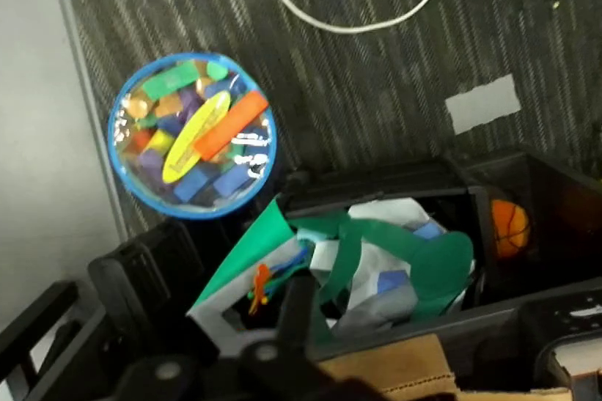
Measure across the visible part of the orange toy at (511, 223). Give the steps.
True span ≈ 12.3 cm
Edge pixels: (508, 201), (515, 254)
Span in the image = sqrt((515 - 508)^2 + (254 - 201)^2) = 53 px
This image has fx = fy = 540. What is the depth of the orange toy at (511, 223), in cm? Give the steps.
Depth = focal length * true span / span in the image = 540 * 12.3 / 53 = 125.3 cm
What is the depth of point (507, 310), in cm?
65.1
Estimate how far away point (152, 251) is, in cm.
102.0
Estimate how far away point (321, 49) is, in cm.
133.1
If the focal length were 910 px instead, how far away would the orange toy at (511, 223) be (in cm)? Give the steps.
Depth = focal length * true span / span in the image = 910 * 12.3 / 53 = 211.2 cm
